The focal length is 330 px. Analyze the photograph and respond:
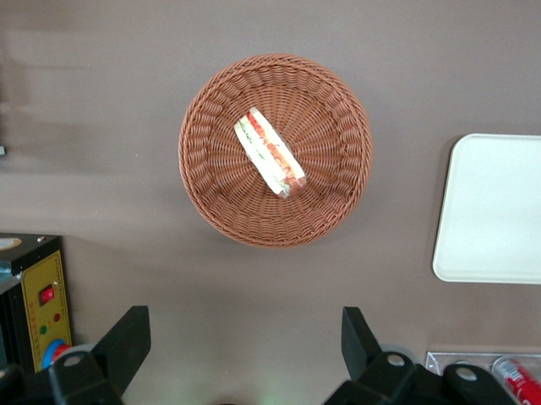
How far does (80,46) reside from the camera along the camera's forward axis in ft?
1.66

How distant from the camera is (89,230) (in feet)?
1.91

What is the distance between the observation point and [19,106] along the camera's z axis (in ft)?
1.74

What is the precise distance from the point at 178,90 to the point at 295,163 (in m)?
0.24

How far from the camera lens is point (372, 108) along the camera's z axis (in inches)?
20.90

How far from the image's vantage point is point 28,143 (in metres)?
0.54

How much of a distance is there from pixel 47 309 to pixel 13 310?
0.07 metres

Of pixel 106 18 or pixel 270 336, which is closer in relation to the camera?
pixel 106 18

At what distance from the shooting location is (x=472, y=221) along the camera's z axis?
580 millimetres

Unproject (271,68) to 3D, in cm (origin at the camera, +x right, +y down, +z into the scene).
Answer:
(-0.1, -20.0, 47.3)

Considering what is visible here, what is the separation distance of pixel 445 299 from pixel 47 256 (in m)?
0.72

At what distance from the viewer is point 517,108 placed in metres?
0.53

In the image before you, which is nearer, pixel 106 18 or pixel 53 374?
pixel 53 374

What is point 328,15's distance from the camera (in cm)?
49.7

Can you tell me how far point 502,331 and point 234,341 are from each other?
0.52 meters

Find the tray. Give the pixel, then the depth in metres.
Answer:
(490,211), 0.575 metres

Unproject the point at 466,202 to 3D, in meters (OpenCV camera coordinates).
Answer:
(0.338, -0.008, 0.571)
